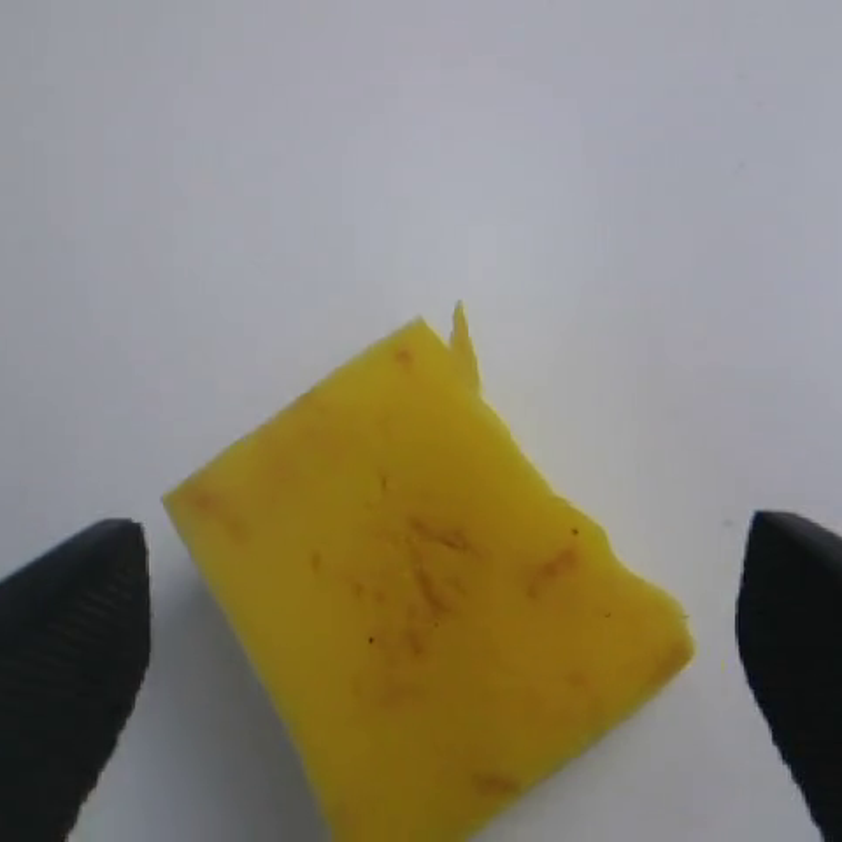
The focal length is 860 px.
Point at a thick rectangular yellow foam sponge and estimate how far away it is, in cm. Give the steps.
Location: (446, 630)
Edge pixels: (279, 415), (545, 774)
Apparent size = √((545 − 279)² + (774 − 415)²) = 447 px
Physical size ≈ 12.0 cm
Depth = focal length × physical size ÷ apparent size = 860 × 12.0 ÷ 447 = 23.1 cm
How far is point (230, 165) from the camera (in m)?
0.377
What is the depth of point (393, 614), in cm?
22.7
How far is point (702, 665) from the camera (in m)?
0.266
